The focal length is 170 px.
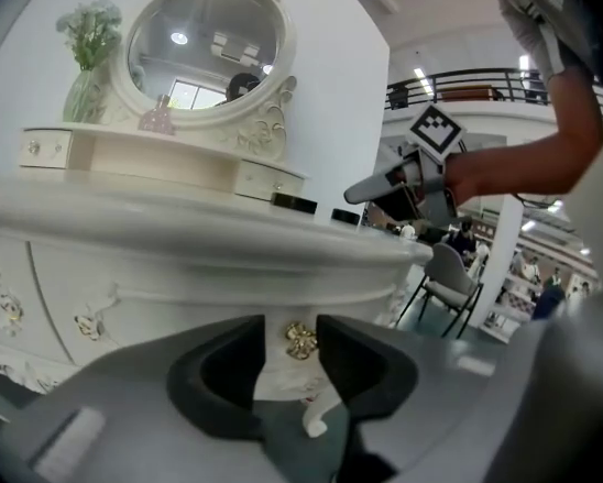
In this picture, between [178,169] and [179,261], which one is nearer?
[179,261]

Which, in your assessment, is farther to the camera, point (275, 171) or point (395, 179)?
point (275, 171)

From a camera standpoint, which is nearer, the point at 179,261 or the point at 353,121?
the point at 179,261

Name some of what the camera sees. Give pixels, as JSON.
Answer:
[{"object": "gold drawer knob", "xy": [299, 339]}]

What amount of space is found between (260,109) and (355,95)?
0.53 metres

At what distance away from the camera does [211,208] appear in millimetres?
76

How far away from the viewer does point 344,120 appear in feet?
2.00

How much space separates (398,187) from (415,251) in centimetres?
9.6

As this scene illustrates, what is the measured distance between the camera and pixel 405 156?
0.616ft

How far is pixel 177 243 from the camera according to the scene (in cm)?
6.7

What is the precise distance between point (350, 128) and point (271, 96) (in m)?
0.41

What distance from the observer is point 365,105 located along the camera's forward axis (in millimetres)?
662

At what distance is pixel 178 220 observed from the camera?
0.06 metres

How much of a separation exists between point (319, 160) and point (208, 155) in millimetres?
417

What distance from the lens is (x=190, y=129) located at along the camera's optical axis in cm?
31.7

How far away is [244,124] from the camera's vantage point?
1.267 feet

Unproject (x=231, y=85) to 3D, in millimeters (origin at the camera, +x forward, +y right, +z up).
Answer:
(340, -192, 449)

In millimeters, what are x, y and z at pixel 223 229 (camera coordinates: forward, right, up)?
(75, -38, 6)
